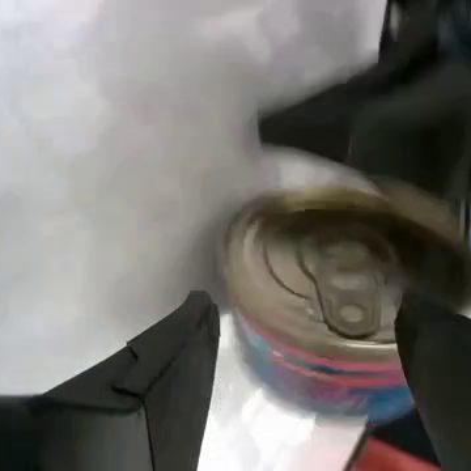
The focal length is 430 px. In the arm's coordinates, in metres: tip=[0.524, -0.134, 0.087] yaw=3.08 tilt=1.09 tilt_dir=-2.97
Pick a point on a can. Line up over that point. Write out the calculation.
Can: at (331, 247)
Going straight down, the gripper lands at: (144, 287)
Gap right in the picture: about 0.049 m
Gap up in the picture: about 0.009 m
Picture right, in the arm's axes = (cos(yaw), sin(yaw)) = (cos(3.08), sin(3.08)) = (-0.998, 0.062)
Picture up, in the arm's axes = (-sin(yaw), cos(yaw)) = (-0.062, -0.998)
Move = gap right * picture right + gap up * picture up = 0.049 * (-0.998, 0.062) + 0.009 * (-0.062, -0.998) = (-0.049, -0.006) m
Target = tip + move = (0.524, -0.134) + (-0.049, -0.006) = (0.475, -0.140) m
Length of the move = sqrt((-0.049)^2 + (-0.006)^2) = 0.049 m
Already lined up (within 0.02 m)? 0.049 >= 0.02, so no
